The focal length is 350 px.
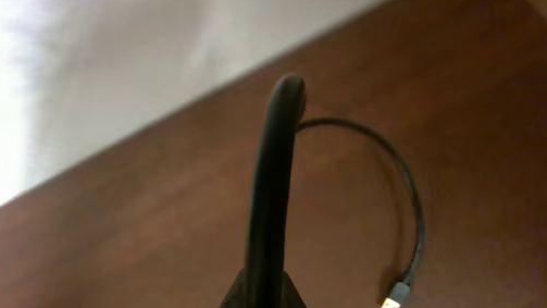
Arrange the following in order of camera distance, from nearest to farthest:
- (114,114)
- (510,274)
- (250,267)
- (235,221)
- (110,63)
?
1. (250,267)
2. (510,274)
3. (110,63)
4. (235,221)
5. (114,114)

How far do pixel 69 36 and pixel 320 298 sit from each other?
320 mm

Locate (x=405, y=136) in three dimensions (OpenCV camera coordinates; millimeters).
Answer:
(132, -17, 356)

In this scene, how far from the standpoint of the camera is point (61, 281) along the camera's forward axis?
0.405 m

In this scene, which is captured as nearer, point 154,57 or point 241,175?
point 154,57

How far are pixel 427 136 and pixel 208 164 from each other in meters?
0.234

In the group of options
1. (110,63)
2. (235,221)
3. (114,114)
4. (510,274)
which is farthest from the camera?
(114,114)

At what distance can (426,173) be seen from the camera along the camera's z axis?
33.9cm

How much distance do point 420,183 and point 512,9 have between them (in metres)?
0.209

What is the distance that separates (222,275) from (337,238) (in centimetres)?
12.3

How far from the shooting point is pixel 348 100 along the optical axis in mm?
383

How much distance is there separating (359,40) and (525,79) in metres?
0.167

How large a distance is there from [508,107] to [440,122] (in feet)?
0.202

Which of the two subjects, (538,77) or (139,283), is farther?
(139,283)

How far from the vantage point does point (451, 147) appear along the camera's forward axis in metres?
0.341

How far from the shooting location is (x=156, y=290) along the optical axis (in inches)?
14.68

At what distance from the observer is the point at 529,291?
29.1 cm

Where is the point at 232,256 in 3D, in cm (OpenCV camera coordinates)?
(-4.3, 10.6, 36.3)

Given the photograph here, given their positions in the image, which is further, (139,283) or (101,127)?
(101,127)

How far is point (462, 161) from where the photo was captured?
0.334m

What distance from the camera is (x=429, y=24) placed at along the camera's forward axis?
38.5 cm

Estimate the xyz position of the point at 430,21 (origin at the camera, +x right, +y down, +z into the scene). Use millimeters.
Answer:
(170, -144, 386)

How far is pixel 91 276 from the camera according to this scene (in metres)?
0.397
